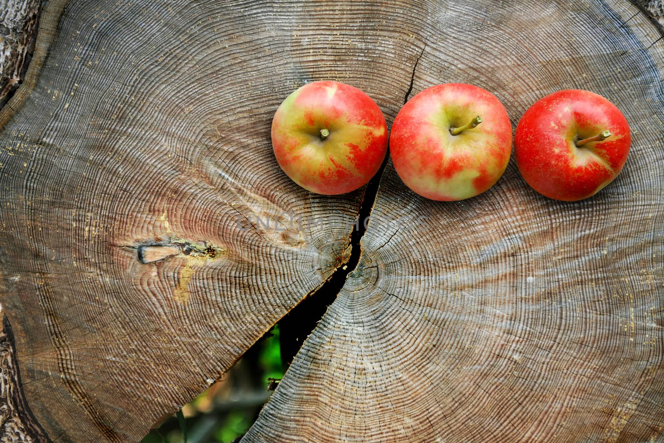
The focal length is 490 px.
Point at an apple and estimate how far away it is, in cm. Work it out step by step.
Pixel: (451, 141)
Edge pixels: (396, 169), (506, 113)
Span in the image = √((506 - 396)² + (169 - 113)²) = 123 px
Actual span ≈ 7.4 cm
Distance = focal length · actual span / span in the image = 490 · 7.4 / 123 = 29.5 cm
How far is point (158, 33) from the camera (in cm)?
31.9
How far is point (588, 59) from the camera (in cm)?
31.9
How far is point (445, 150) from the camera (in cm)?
29.0
